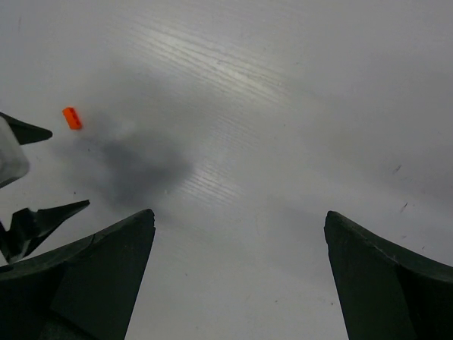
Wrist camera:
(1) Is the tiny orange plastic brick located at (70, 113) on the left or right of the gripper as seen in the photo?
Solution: left
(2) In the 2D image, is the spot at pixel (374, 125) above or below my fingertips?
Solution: above
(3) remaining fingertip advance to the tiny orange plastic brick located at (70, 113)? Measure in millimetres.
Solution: roughly 190 mm
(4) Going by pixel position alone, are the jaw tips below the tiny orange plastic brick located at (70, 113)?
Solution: yes
